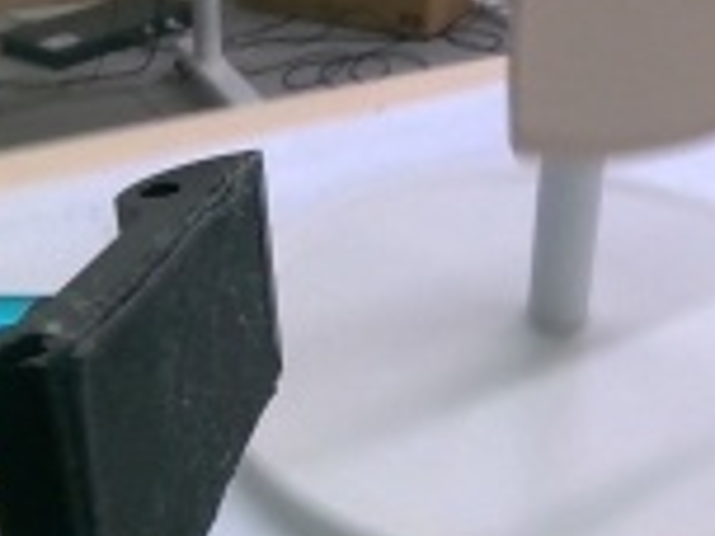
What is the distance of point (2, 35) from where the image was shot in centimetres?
240.0

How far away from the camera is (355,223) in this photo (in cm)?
37.0

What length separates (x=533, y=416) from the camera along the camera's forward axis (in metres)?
0.280

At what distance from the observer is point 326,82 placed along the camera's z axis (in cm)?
230.1

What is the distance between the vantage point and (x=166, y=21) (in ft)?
7.850

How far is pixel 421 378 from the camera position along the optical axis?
0.973 feet

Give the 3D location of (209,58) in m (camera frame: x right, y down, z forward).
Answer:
(-0.298, -0.438, 2.185)

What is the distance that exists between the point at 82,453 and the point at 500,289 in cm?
27.0

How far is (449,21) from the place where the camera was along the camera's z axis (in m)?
2.626

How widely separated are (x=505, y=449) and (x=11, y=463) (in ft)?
0.692

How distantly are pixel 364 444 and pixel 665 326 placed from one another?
10.5 cm

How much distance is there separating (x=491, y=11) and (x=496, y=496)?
2.565 meters

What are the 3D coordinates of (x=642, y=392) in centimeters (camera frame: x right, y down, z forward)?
(8.1, 3.6, 28.8)

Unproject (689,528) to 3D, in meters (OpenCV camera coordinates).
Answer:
(0.080, 0.064, 0.244)

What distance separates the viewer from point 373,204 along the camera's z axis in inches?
15.11

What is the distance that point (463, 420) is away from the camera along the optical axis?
280 millimetres
